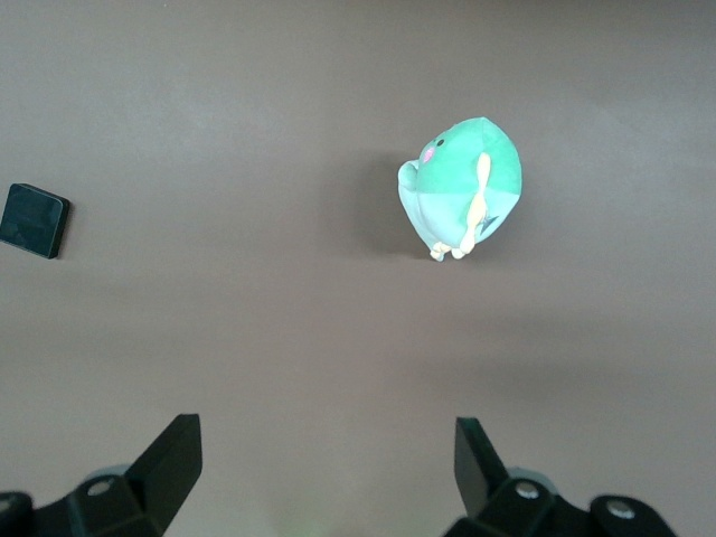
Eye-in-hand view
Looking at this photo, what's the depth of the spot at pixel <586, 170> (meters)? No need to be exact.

Approximately 0.57m.

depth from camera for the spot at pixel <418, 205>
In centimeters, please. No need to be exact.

Approximately 48cm.

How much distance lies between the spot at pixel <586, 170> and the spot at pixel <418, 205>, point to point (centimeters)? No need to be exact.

Approximately 26cm.

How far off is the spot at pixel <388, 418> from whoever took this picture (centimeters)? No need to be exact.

Approximately 63cm.

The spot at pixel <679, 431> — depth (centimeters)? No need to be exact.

Approximately 63cm.

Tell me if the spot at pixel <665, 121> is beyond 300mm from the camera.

Yes.

